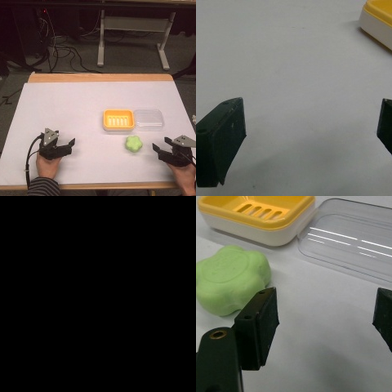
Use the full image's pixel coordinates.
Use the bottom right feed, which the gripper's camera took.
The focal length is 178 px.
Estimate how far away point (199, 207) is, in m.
0.209
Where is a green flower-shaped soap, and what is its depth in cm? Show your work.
Location: (230, 277)
Edge pixels: (196, 299), (265, 258)
Apparent size = √((265 − 196)² + (299 − 258)²) = 80 px
True size ≈ 6.1 cm
Depth = focal length × true size / apparent size = 178 × 6.1 / 80 = 13.6 cm
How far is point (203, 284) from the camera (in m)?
0.132
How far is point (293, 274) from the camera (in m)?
0.182
